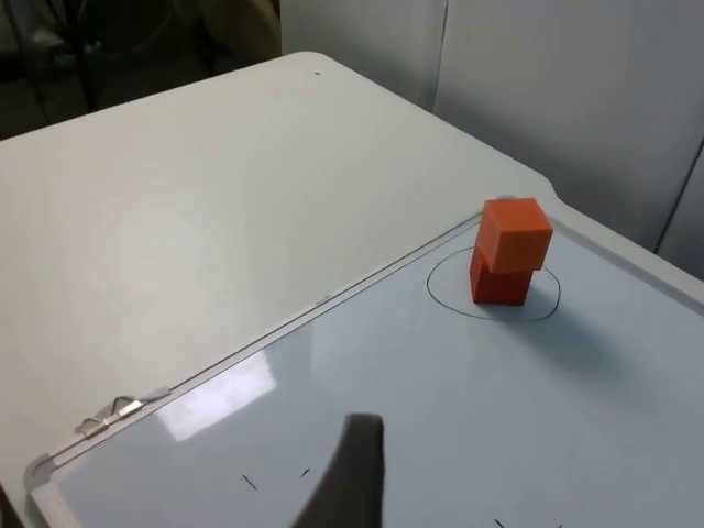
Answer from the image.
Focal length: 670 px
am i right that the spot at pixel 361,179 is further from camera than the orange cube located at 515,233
yep
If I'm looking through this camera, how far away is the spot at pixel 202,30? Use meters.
around 2.222 m
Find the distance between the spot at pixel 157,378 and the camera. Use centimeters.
around 58.6 cm
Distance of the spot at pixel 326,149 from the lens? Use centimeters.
around 89.1 cm
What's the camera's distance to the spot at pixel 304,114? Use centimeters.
around 95.7 cm
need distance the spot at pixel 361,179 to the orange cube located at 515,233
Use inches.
around 11.5 in
